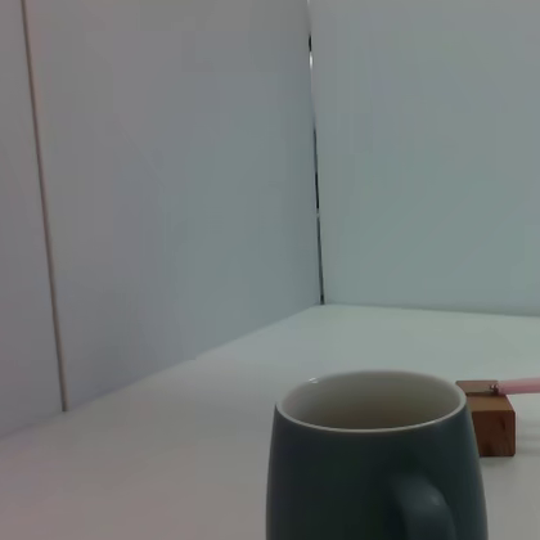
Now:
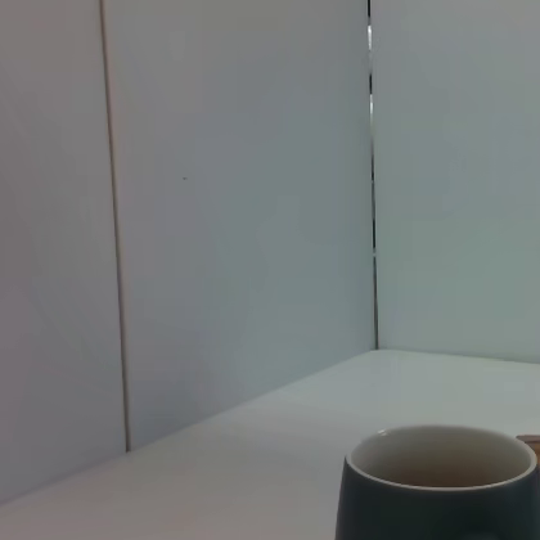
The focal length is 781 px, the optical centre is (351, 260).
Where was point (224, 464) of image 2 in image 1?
[163, 421]
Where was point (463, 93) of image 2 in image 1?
[403, 42]
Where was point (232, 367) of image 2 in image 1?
[171, 324]
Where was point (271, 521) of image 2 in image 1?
[210, 474]
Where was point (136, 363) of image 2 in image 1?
[69, 321]
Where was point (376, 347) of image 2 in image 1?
[321, 302]
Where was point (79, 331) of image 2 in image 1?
[5, 289]
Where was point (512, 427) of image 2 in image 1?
[454, 373]
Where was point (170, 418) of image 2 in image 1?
[107, 377]
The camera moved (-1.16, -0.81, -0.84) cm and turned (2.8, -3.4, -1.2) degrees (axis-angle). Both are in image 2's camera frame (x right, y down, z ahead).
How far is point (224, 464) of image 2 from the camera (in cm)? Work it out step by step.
Match in image 1: (163, 421)
Lens distortion: small
Corrected for the turn = (163, 421) rotated by (-2.8, 3.4, 1.2) degrees = (206, 455)
Parallax in x = 206 − 224 = -18 px
Pixels from centre = 206 − 351 = -145 px
Depth = (focal length × move right − pixels from centre × move ahead) ÷ parallax = (781 × (-1.16) − (-145) × (-0.84)) ÷ (-18) = (-905.96 − 121.8) ÷ (-18) = -1027.76 ÷ (-18) = 57.1 cm
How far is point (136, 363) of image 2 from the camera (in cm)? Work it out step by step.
Match in image 1: (69, 321)
Lens distortion: small
Corrected for the turn = (69, 321) rotated by (-2.8, 3.4, 1.2) degrees = (118, 353)
Parallax in x = 118 − 136 = -18 px
Pixels from centre = 118 − 351 = -233 px
Depth = (focal length × move right − pixels from centre × move ahead) ÷ parallax = (781 × (-1.16) − (-233) × (-0.84)) ÷ (-18) = (-905.96 − 195.72) ÷ (-18) = -1101.68 ÷ (-18) = 61.2 cm
